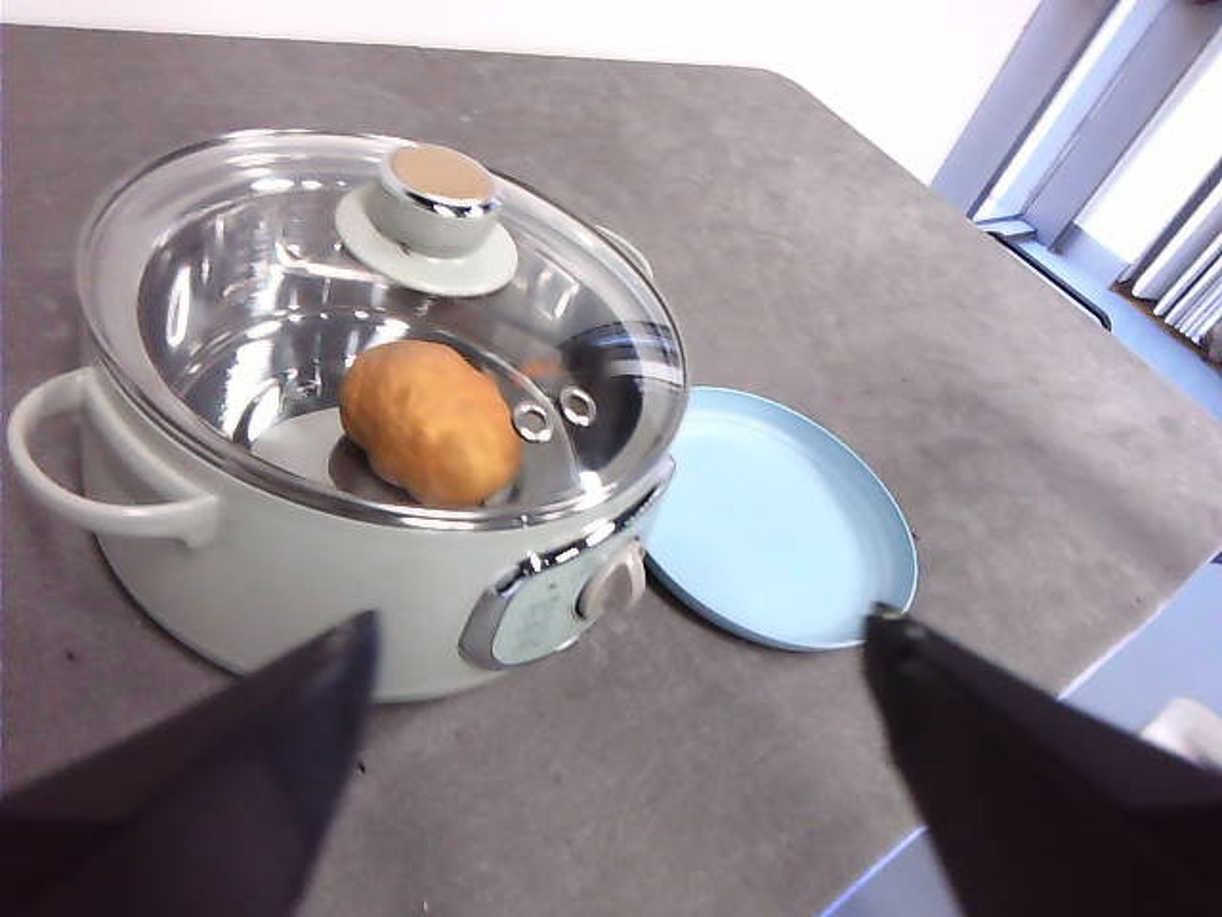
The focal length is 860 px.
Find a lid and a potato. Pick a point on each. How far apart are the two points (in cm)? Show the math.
Lid: at (231, 300), depth ≈ 38.4 cm
Potato: at (430, 421), depth ≈ 36.0 cm
Difference in the image plane ≈ 10.7 cm
Depth difference = 38.4 - 36.0 = 2.4 cm
Distance = sqrt(difference in the image plane^2 + depth difference^2) = sqrt(10.7^2 + 2.4^2) = 11.0 cm
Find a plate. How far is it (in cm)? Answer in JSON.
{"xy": [778, 539], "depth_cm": 52.5}
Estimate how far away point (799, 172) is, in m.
0.94
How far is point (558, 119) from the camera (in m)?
0.83
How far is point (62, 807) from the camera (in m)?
0.08
